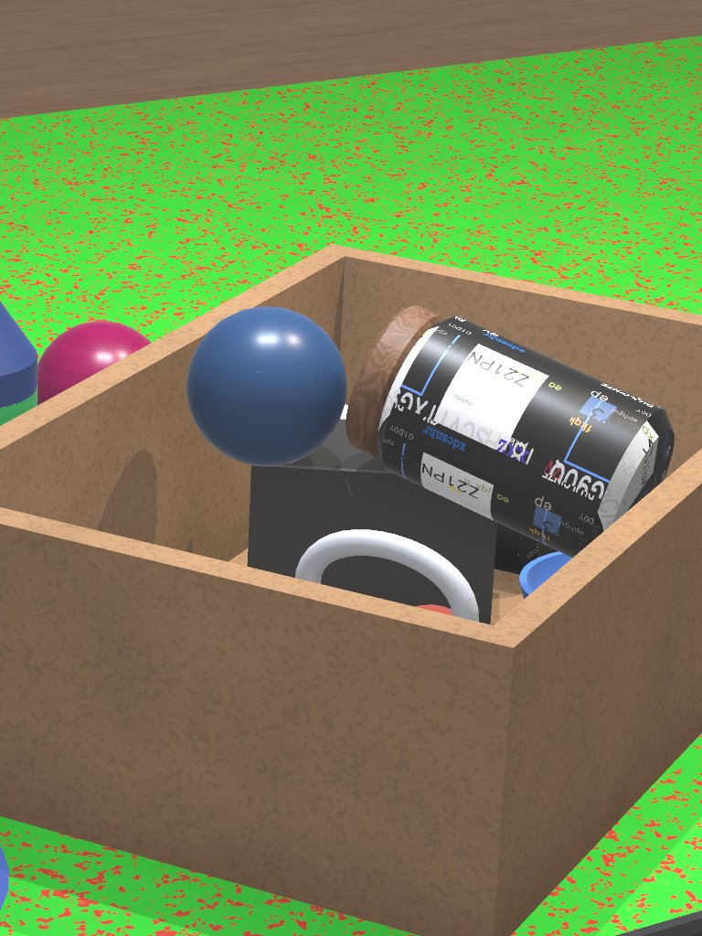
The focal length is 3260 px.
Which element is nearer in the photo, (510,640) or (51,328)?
(510,640)

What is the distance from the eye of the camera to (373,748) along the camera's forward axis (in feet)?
3.780

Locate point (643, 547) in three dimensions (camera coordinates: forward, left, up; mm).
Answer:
(1219, -110, -30)

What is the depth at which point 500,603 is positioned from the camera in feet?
4.735

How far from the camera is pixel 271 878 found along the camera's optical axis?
1.190 m

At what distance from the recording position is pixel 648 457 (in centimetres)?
129.9

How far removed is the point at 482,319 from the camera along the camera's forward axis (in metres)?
1.499

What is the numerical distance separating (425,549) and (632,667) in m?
0.094

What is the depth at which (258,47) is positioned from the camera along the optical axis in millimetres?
5444

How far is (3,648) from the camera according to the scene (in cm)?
121.3

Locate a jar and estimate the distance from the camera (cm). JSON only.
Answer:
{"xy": [505, 429], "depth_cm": 129.8}

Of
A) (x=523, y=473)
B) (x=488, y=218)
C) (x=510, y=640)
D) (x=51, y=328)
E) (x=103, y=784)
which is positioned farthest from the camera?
(x=488, y=218)

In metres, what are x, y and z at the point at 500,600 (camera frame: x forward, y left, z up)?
(1.447, -0.066, -0.059)

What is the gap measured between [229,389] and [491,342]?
10.8 cm

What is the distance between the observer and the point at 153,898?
46.61 inches

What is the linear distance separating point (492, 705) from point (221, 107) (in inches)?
45.42

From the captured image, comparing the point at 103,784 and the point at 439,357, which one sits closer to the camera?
the point at 103,784

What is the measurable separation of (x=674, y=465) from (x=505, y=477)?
196mm
